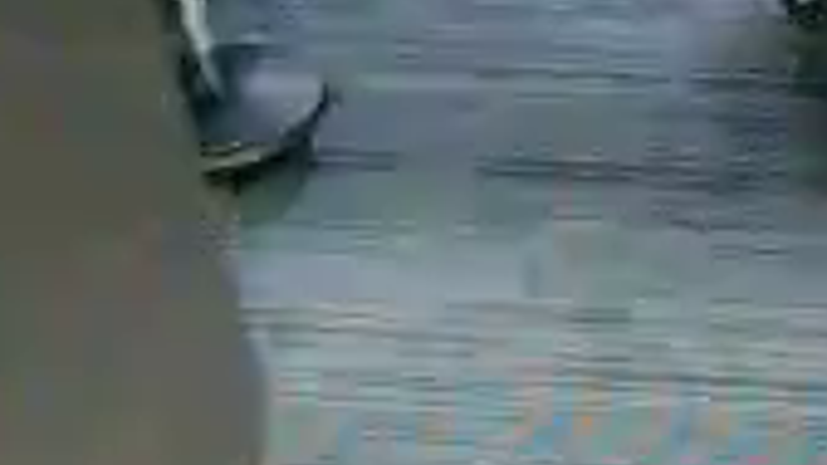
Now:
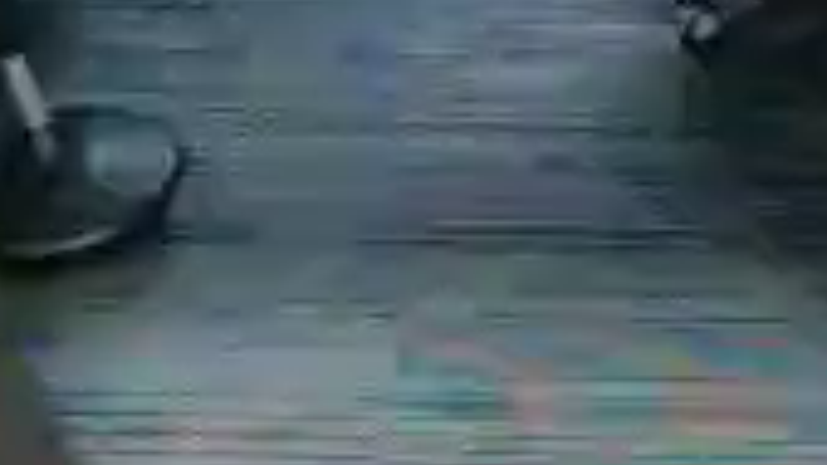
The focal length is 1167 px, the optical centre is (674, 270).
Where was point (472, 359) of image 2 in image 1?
[591, 278]
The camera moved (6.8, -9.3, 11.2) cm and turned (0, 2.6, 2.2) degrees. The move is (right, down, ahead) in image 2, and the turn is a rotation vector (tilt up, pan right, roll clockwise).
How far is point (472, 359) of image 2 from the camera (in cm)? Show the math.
Same point in image 1: (591, 278)
Lens distortion: small
Corrected for the turn = (591, 278) rotated by (0, -2.6, -2.2) degrees = (538, 282)
Disparity in y = 282 - 359 = -77 px
Pixels from centre = 282 - 270 = 12 px
Depth = (focal length * move down - pixels from centre * move ahead) / disparity = (1167 * (-9.3) - 12 * 11.2) / (-77) = (-10853.1 - 134.4) / (-77) = -10987.5 / (-77) = 142.7 cm
